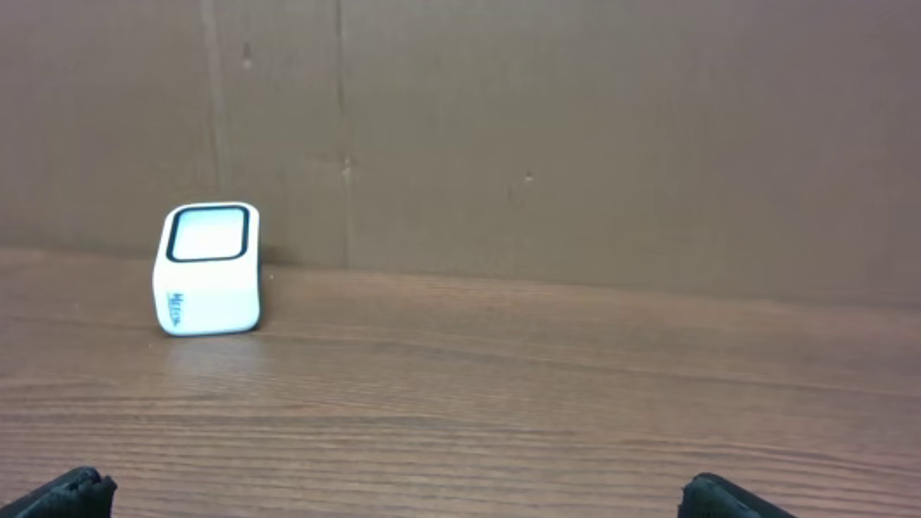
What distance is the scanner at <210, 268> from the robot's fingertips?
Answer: 448 mm
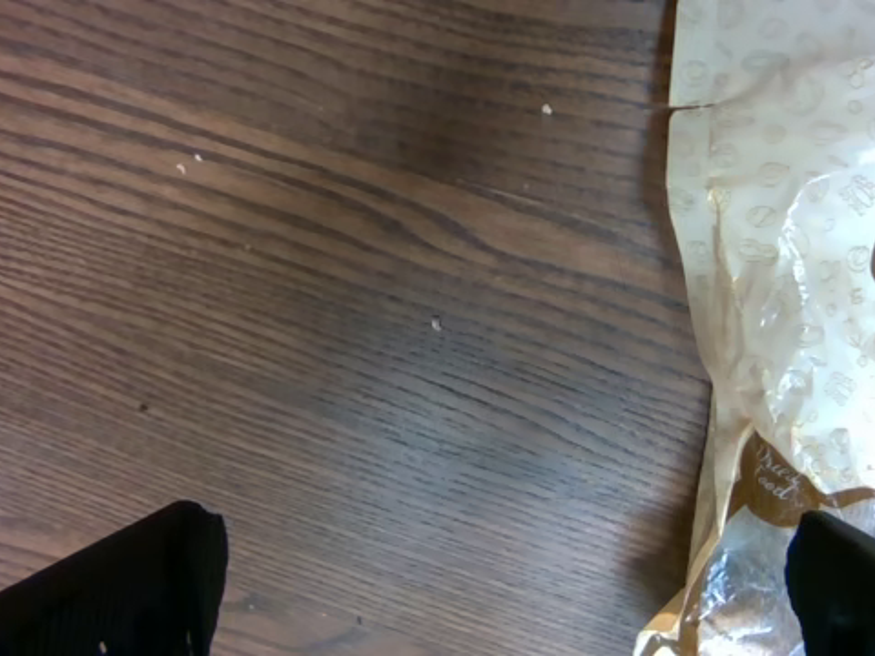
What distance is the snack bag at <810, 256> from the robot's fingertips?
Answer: 83 mm
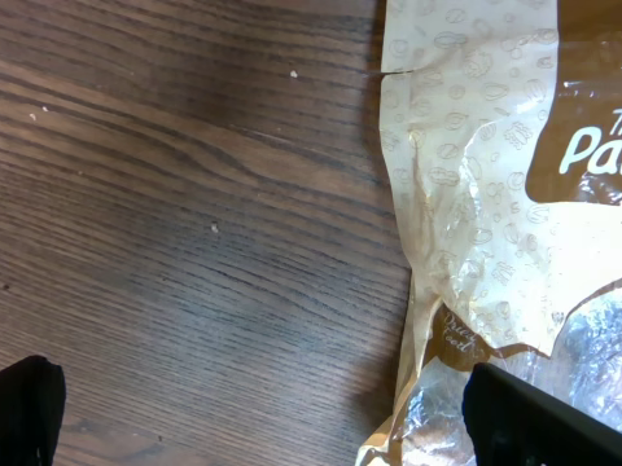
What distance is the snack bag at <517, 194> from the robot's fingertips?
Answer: 90 mm
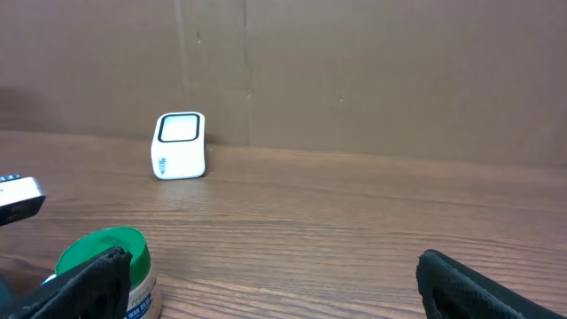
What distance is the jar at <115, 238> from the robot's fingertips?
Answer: 220 mm
